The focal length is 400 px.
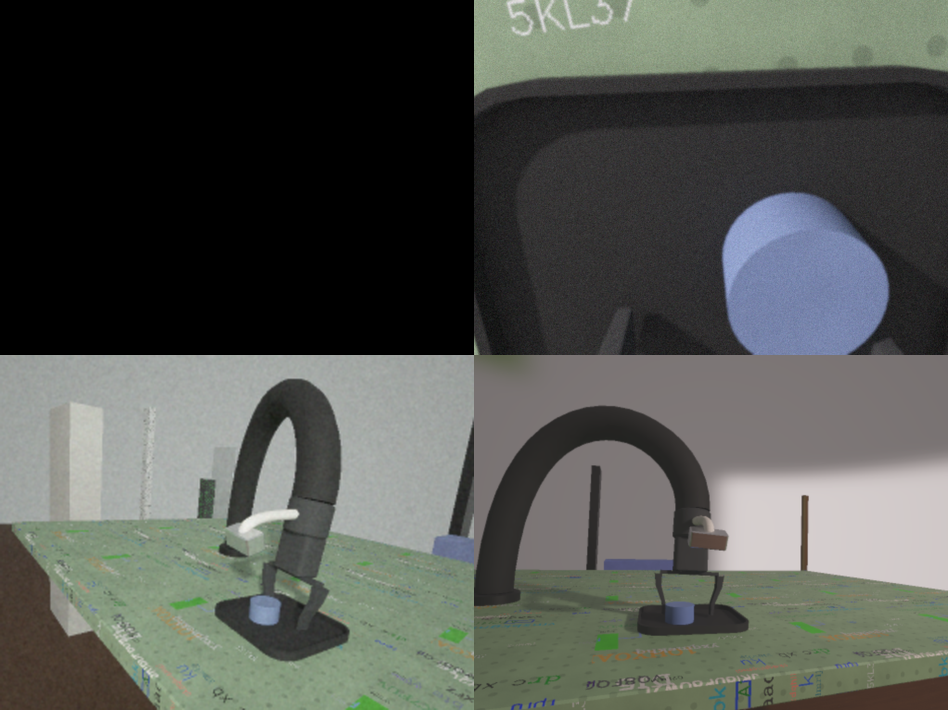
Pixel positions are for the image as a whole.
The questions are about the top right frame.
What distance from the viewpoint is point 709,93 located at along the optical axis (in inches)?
4.58

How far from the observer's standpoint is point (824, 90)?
0.117m

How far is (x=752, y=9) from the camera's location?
112mm

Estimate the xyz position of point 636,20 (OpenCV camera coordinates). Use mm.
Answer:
(-21, -44, 112)

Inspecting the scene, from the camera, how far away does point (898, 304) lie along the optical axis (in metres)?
0.143

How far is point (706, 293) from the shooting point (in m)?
0.139

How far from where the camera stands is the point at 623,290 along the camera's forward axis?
0.451 feet

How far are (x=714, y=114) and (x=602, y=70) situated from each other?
35mm

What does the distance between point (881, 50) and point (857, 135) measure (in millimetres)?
26

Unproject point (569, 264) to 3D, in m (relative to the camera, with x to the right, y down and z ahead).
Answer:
(-0.047, 0.029, 0.134)

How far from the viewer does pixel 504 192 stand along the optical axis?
12.5cm

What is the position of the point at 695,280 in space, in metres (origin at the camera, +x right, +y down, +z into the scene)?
(-0.005, 0.036, 0.137)

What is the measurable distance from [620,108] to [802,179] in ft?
0.197

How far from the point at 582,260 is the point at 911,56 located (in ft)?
0.402

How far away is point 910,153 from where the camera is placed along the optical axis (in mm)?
124

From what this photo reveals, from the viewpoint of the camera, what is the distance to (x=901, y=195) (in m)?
0.128

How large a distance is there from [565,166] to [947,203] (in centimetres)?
12.5
